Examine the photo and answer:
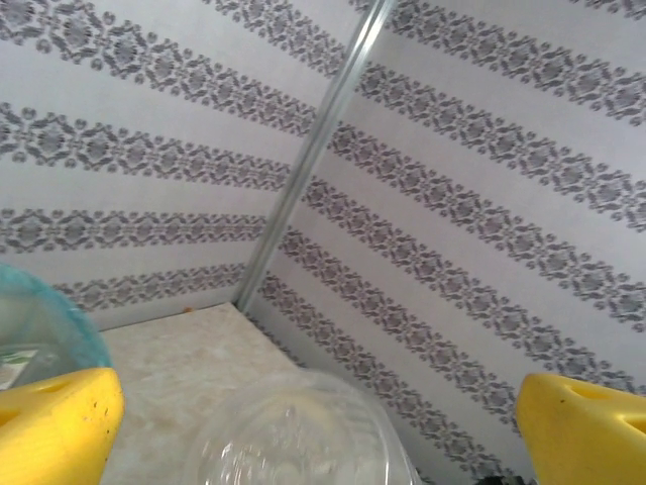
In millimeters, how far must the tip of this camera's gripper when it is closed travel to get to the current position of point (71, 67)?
537

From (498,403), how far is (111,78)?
822 mm

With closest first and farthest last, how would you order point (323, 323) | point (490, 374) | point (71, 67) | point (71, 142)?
point (71, 67), point (71, 142), point (490, 374), point (323, 323)

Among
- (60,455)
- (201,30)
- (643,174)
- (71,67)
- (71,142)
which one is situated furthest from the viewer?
(643,174)

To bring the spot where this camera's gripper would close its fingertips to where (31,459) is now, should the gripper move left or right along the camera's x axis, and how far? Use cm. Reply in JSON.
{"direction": "left", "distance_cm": 4.9}

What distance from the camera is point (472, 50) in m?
0.723

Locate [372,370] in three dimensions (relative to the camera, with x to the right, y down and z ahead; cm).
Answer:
(12.4, 27.1, 86.6)

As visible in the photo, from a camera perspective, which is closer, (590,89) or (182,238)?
(590,89)

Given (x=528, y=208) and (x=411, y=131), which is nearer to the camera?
(x=528, y=208)

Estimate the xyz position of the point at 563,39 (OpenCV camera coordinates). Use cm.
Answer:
(40.9, -34.0, 64.8)

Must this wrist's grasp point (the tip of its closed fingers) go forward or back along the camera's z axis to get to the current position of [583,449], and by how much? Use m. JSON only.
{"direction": "back", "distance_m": 0.021}

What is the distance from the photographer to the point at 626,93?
0.610m

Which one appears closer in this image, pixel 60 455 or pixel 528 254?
pixel 60 455

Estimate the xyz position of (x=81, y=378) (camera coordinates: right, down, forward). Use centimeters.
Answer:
(-5.0, 2.8, 8.4)

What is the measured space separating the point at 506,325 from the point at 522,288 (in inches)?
2.95

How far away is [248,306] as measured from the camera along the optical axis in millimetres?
1035

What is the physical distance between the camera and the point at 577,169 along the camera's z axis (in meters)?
0.648

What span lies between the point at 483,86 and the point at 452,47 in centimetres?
9.9

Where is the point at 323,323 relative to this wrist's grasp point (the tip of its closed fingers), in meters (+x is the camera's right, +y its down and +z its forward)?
(0.016, 0.147, 0.832)

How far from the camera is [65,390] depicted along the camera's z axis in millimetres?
79

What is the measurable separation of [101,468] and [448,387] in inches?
31.21

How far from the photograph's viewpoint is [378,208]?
33.04 inches

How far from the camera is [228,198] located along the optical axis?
810 millimetres

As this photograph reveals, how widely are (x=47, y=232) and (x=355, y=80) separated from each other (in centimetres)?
64.1

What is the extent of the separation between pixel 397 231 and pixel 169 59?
1.690 feet

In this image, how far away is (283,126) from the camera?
81.4cm

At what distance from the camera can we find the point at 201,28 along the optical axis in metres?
0.565
